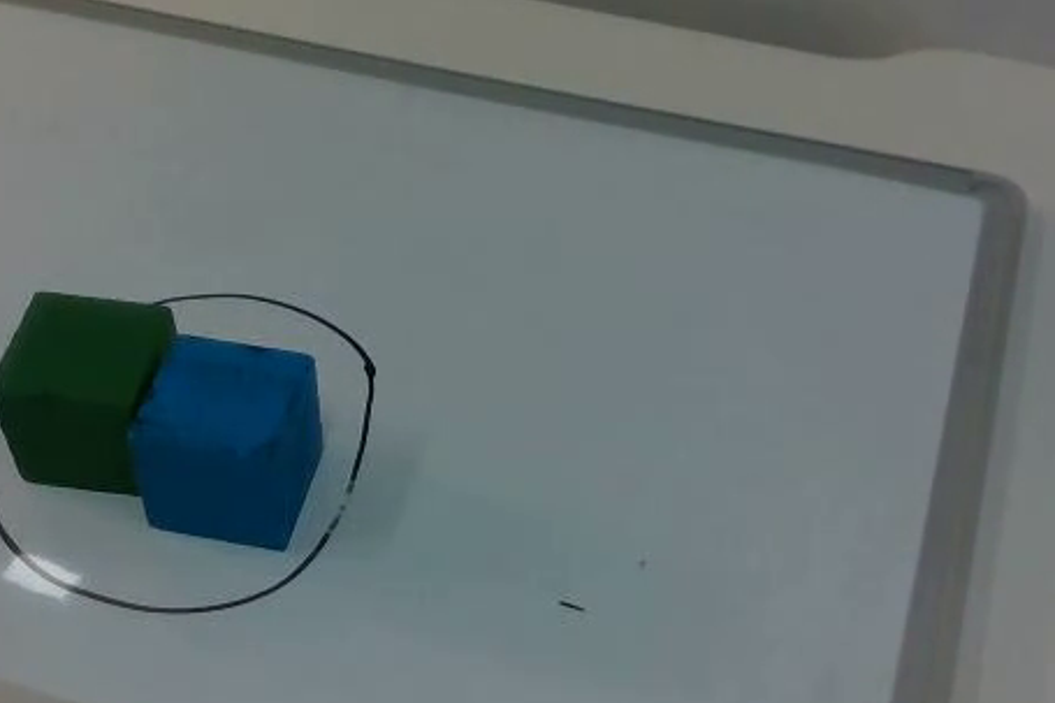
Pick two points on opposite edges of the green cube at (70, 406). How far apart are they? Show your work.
Real size ≈ 6.8 cm
Edge pixels: (50, 486), (97, 299)
Size in the image = √((97 − 50)² + (486 − 299)²) = 193 px
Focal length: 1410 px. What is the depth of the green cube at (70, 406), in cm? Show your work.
Distance = focal length × real size ÷ size in the image = 1410 × 6.8 ÷ 193 = 49.7 cm
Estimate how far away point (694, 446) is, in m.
0.51
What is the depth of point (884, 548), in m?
0.48
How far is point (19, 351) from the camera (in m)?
0.48
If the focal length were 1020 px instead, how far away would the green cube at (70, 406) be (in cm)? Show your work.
Distance = focal length × real size ÷ size in the image = 1020 × 6.8 ÷ 193 = 35.9 cm
